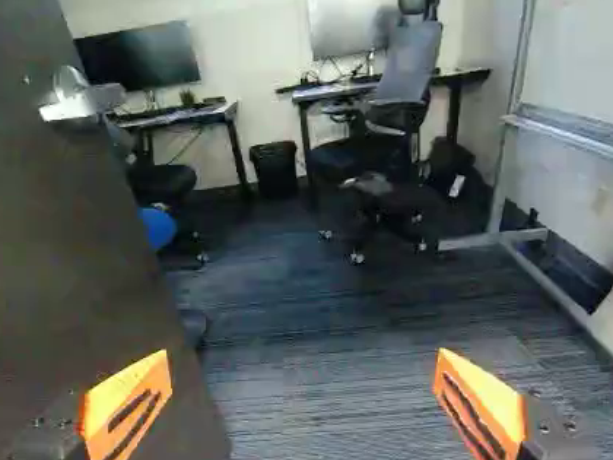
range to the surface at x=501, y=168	1645mm
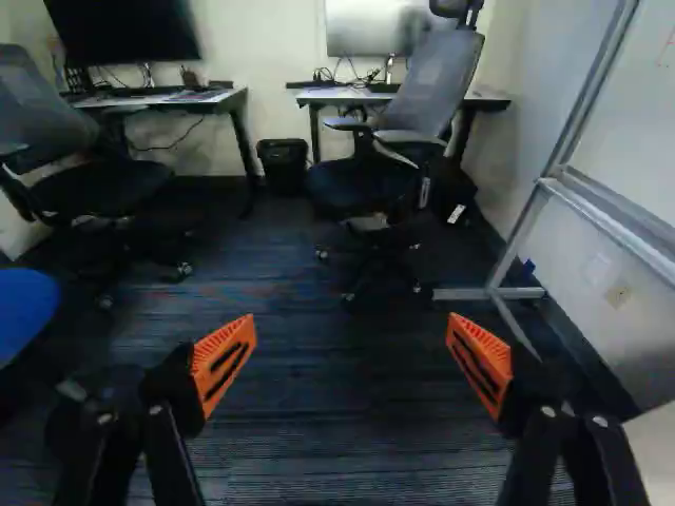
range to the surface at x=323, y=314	1209mm
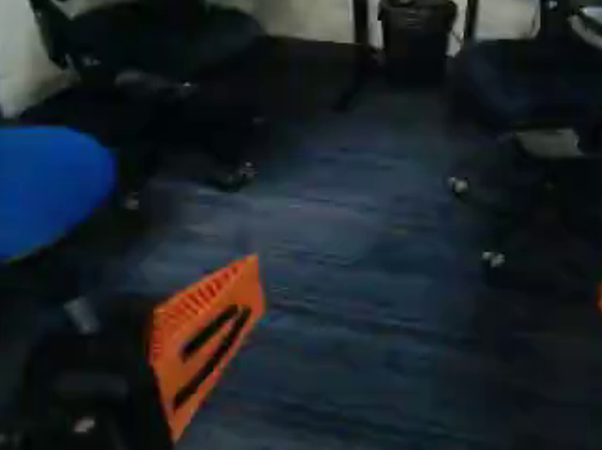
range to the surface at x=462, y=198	1502mm
